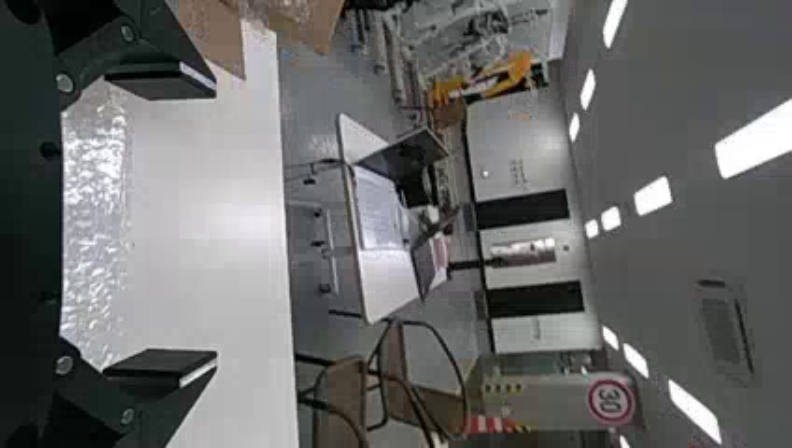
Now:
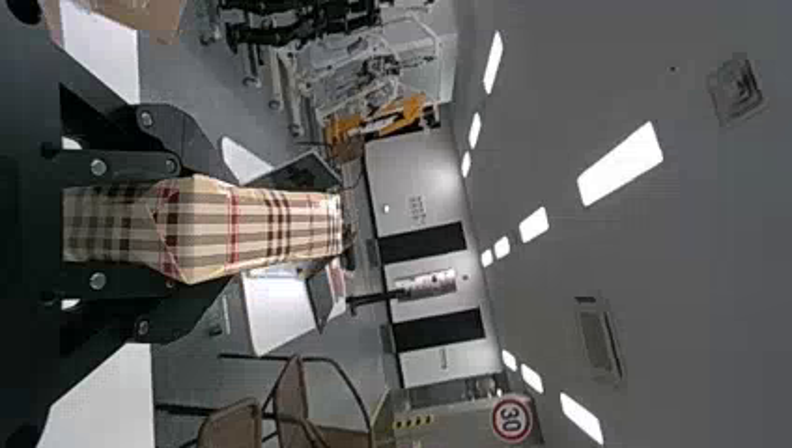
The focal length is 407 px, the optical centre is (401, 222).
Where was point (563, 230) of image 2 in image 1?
[690, 205]
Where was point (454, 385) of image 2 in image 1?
[546, 356]
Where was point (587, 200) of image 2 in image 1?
[726, 172]
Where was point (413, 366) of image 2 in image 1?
[505, 334]
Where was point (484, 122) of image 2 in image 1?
[598, 81]
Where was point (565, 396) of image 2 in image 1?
[674, 384]
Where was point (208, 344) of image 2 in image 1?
[319, 300]
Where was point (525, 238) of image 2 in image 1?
[641, 210]
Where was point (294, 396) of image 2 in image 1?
[395, 357]
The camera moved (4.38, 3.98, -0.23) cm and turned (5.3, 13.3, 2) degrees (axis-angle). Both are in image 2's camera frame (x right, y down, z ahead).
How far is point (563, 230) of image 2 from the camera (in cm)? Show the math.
In image 1: (690, 205)
Lens distortion: small
Without the rotation = (690, 205) rotated by (-5.3, -13.3, -2) degrees = (566, 235)
Parallax in y = 235 - 230 = 5 px, too small to triangulate
Depth ≈ 424.4 cm
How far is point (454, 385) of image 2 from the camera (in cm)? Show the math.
In image 1: (546, 356)
Lens distortion: small
Without the rotation = (546, 356) rotated by (-5.3, -13.3, -2) degrees = (454, 387)
Parallax in y = 387 - 385 = 2 px, too small to triangulate
Depth ≈ 814.0 cm
